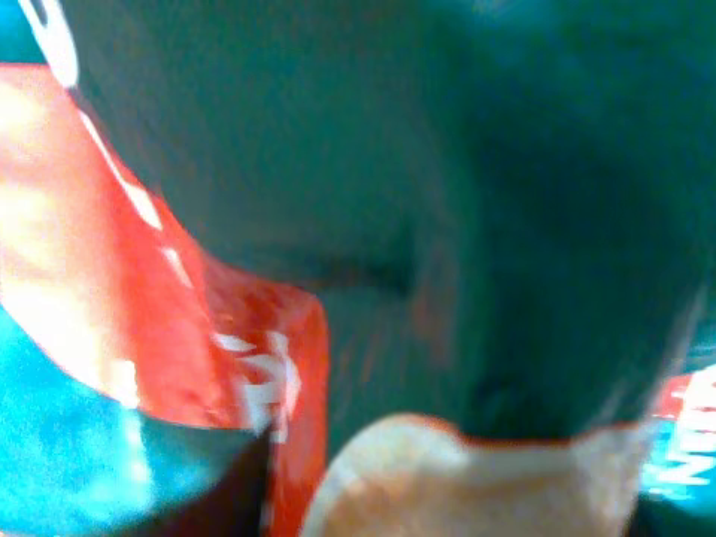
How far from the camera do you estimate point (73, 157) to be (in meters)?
0.12

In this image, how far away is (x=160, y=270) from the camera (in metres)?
0.12

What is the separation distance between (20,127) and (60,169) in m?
0.01

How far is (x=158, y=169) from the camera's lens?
0.12 metres

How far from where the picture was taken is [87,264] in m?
0.12

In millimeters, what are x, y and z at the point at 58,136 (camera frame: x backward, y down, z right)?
(-114, -29, -66)

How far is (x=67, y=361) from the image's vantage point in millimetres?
121

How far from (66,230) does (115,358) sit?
3.2cm

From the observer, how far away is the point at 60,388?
122mm

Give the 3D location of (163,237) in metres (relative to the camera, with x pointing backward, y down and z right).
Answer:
(-0.120, -0.007, -0.046)

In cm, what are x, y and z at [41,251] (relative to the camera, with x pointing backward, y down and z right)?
(-11.6, -0.4, -7.2)

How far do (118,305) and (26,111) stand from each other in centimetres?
4.7

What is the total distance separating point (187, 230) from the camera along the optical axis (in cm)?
12.0

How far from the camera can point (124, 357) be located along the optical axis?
122mm

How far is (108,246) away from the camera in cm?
11.8

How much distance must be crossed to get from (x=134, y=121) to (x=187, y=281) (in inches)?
1.49

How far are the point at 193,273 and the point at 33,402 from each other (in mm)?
48

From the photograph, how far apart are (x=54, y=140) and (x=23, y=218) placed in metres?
0.02
